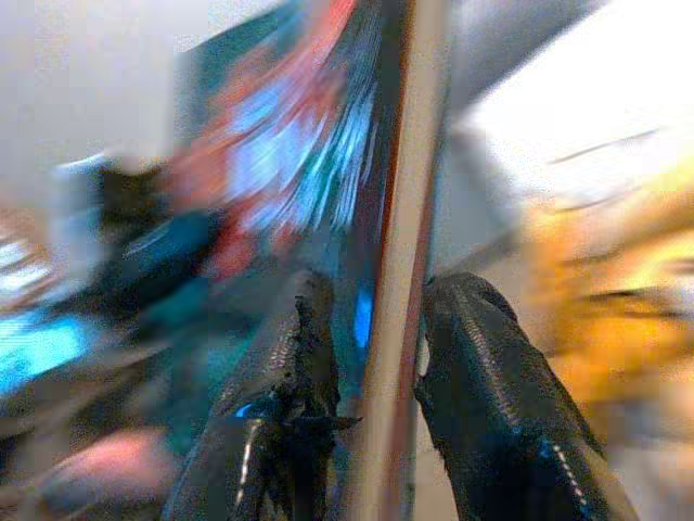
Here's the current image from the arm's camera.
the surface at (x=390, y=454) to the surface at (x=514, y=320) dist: 1.6 inches
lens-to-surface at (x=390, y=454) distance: 3.7 inches
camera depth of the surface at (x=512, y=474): 2.3 inches
